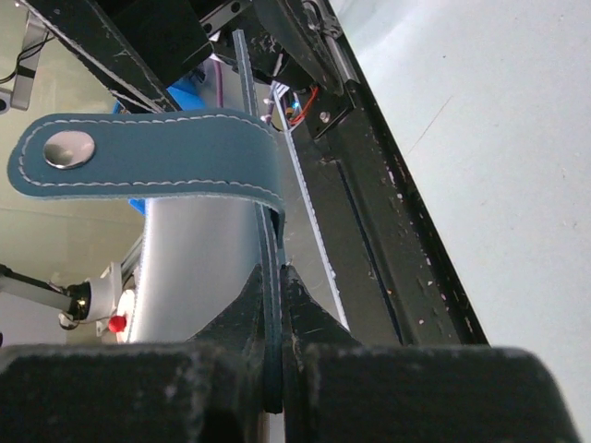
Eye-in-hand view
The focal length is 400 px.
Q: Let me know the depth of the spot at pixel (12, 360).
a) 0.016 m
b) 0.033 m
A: b) 0.033 m
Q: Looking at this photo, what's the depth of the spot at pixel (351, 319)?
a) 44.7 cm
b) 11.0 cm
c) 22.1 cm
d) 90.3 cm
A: a) 44.7 cm
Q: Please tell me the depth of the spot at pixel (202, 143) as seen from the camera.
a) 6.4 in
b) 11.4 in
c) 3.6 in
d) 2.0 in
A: c) 3.6 in
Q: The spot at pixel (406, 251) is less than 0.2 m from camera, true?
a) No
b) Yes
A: a) No
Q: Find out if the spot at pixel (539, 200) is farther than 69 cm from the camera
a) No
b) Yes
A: a) No
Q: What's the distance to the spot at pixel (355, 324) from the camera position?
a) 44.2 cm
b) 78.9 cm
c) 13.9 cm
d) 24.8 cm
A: a) 44.2 cm
